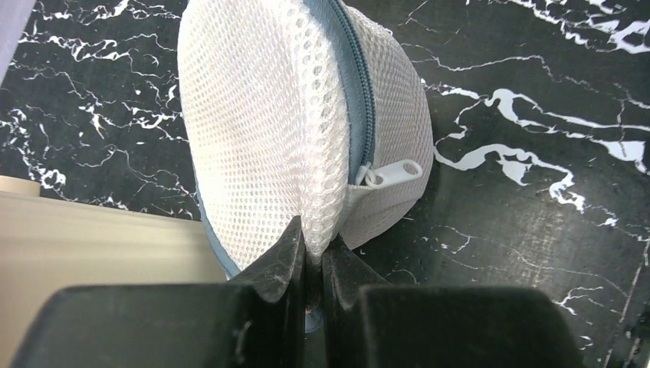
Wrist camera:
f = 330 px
Which object, point (379, 331) or point (530, 91), has more distance to the camera? -> point (530, 91)
Which object, point (349, 266) or point (457, 145), has more distance to the camera? -> point (457, 145)
Which object, point (451, 41) or point (310, 46), has more distance to the camera? -> point (451, 41)
How far away does point (60, 191) sit from the point where this was shot (cm)? A rough figure will do. Write numbers in words. -> thirty-seven centimetres
Length of the straight line joining point (530, 91) and point (451, 41) (cm)? A rough figure will do. Write numbers in words. -> seven centimetres
